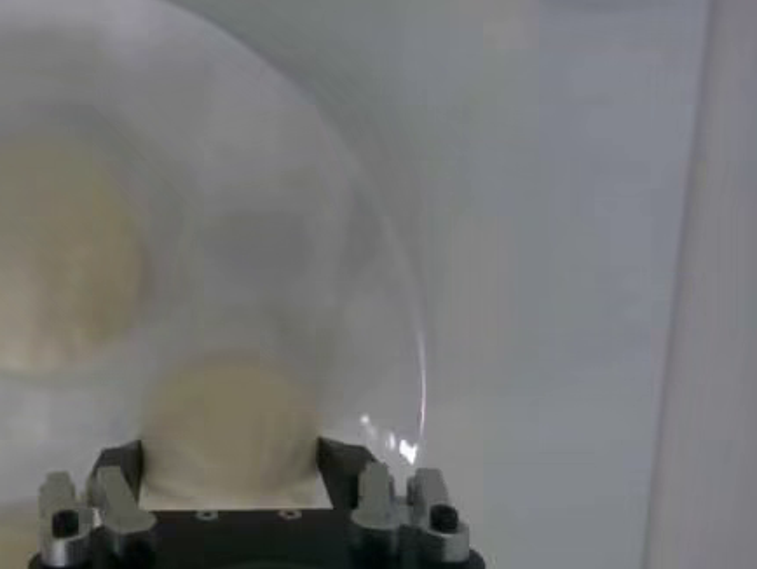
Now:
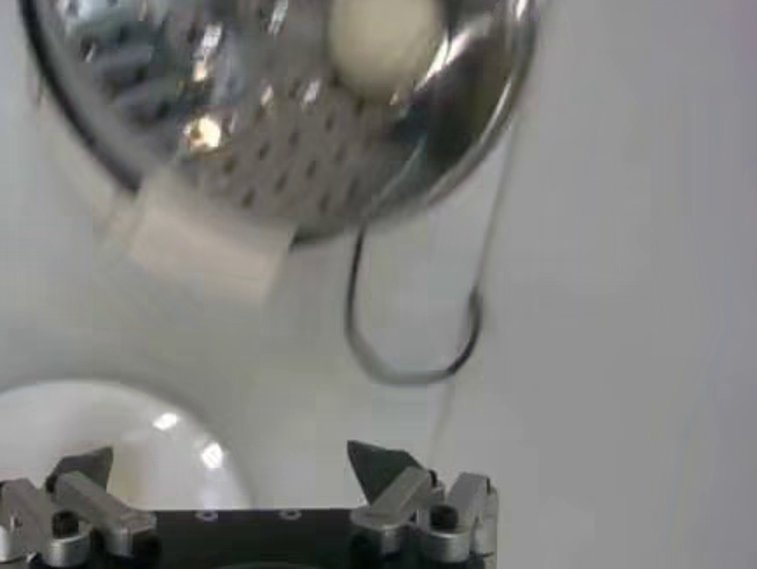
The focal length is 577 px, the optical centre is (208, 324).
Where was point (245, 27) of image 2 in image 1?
out of view
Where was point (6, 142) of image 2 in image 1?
out of view
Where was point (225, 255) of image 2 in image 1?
out of view
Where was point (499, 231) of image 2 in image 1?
out of view
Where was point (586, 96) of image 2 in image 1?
out of view
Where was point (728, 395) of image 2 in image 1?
out of view
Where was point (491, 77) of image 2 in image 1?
out of view
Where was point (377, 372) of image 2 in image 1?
out of view
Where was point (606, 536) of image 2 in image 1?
out of view
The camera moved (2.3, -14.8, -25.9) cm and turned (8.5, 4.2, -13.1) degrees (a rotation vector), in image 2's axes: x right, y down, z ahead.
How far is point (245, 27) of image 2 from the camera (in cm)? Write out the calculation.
In image 1: out of view, so can't triangulate
Estimated depth: about 35.5 cm
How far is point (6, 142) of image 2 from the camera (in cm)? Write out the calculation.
In image 1: out of view, so can't triangulate
Estimated depth: about 45.0 cm
